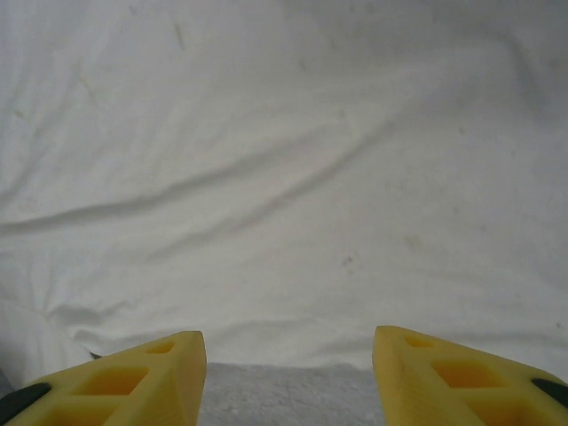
**Question:** Would the hand remain short of the white cloth @ column 280, row 177 following a 20 centimeters forward move along its axis? Write 1 for yes and 0 for no.
**Answer:** 0

